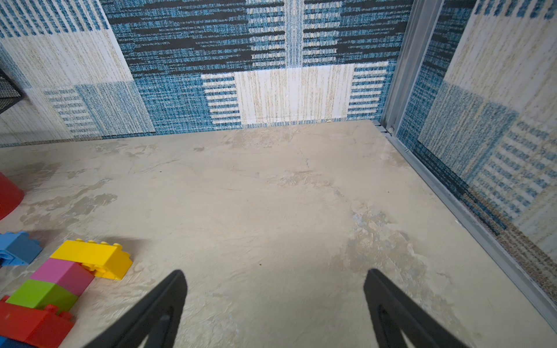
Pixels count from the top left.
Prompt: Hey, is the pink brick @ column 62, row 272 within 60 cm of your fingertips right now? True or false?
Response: true

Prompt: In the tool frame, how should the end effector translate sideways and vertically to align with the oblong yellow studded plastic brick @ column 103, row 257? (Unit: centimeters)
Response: left: 17.7 cm; down: 7.5 cm

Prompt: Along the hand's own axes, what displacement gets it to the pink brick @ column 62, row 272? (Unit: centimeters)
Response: left: 20.9 cm; down: 8.0 cm; forward: 6.6 cm

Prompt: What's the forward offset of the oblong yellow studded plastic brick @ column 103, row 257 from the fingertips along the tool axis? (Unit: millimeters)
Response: about 78 mm

